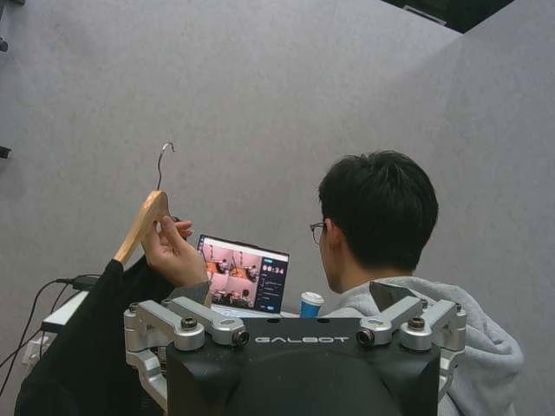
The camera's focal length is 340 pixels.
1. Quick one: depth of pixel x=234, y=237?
1420mm
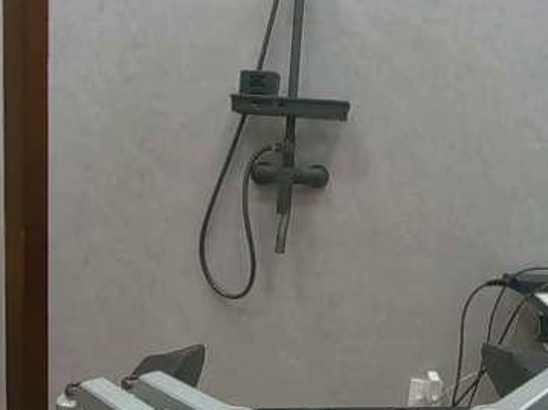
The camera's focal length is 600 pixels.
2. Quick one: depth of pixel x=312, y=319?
1570mm
